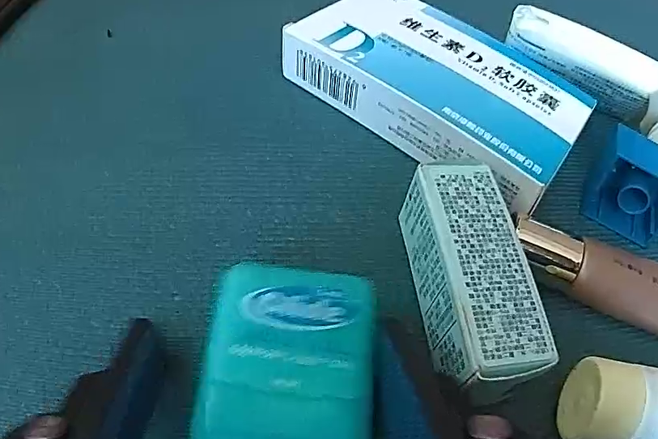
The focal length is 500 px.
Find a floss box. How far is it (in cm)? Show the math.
Location: (285, 366)
Endpoints: (202, 359), (373, 379)
Size in the image = √((373 - 202)² + (379 - 359)²) = 172 px
True size ≈ 3.8 cm
Depth = focal length · true size / size in the image = 500 · 3.8 / 172 = 11.0 cm
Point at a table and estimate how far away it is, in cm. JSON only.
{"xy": [109, 166], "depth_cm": 16.8}
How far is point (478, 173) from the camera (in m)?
0.133
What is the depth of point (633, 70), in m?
0.144
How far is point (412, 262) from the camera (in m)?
0.139
